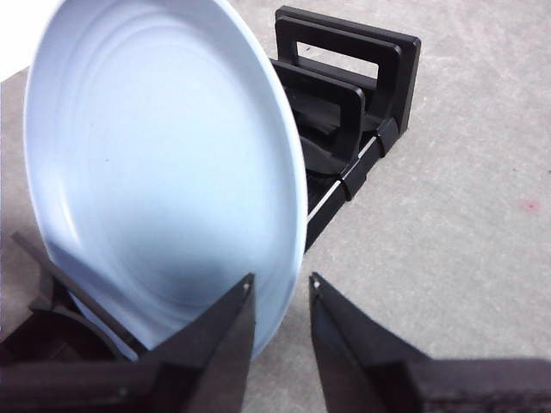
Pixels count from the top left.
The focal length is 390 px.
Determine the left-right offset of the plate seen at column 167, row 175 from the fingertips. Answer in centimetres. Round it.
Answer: Left by 6 centimetres
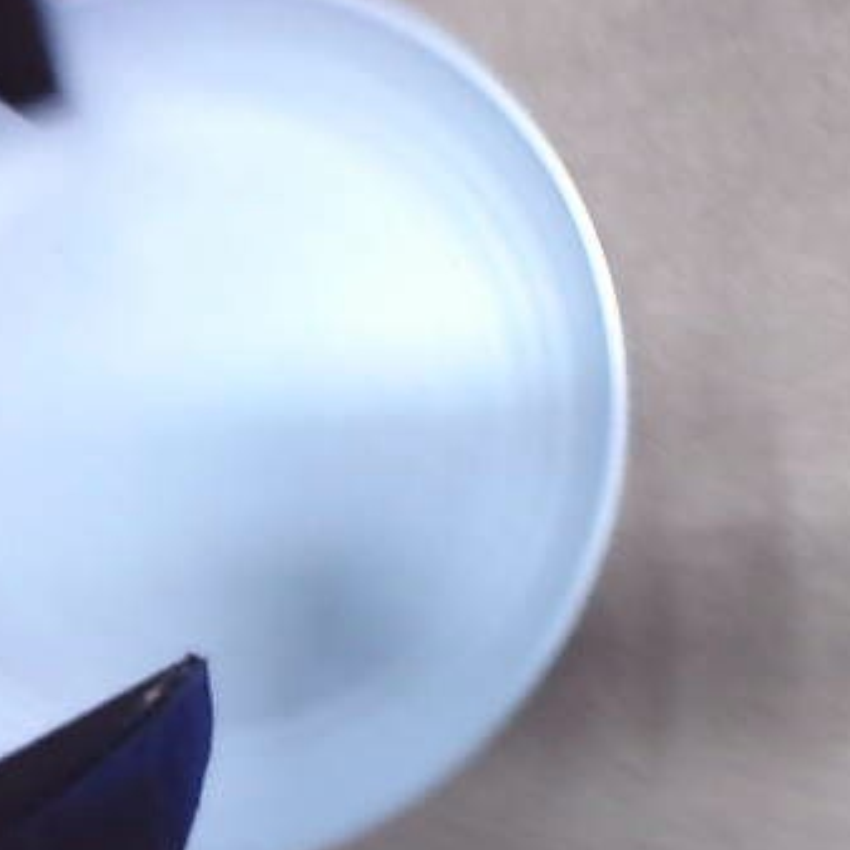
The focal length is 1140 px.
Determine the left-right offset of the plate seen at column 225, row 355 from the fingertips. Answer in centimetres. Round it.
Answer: Left by 8 centimetres
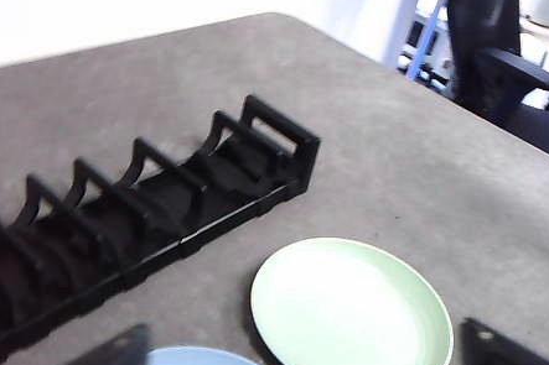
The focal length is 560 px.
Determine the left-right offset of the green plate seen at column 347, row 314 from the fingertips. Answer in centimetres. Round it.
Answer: Right by 4 centimetres
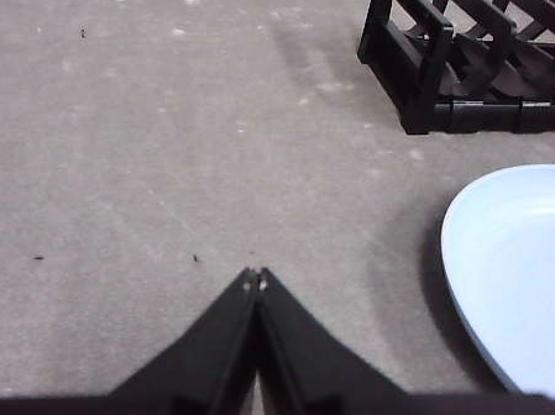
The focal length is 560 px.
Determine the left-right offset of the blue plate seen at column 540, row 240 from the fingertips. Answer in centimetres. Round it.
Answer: Right by 16 centimetres
